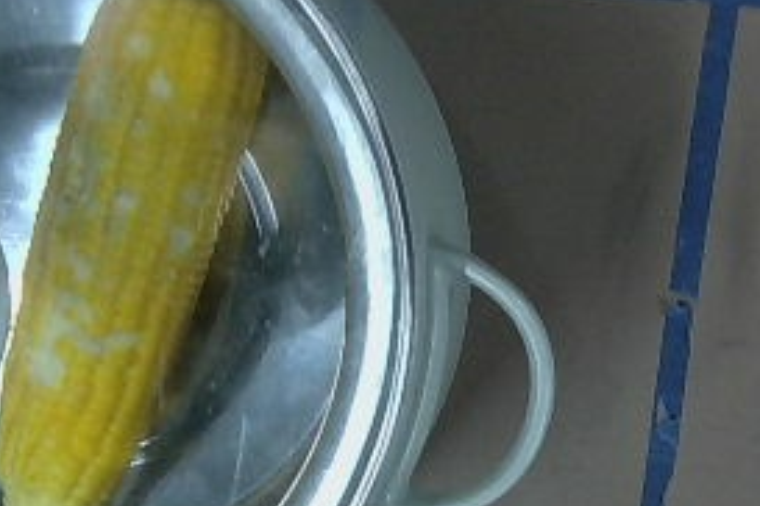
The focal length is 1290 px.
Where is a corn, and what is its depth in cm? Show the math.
Pixel: (168, 90)
Endpoints: (29, 258), (191, 310)
Apparent size = sqrt((191 - 29)**2 + (310 - 258)**2) = 170 px
True size ~ 4.6 cm
Depth = focal length * true size / apparent size = 1290 * 4.6 / 170 = 34.9 cm
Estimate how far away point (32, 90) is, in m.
0.408
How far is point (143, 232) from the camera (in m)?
0.353
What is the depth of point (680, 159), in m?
0.437
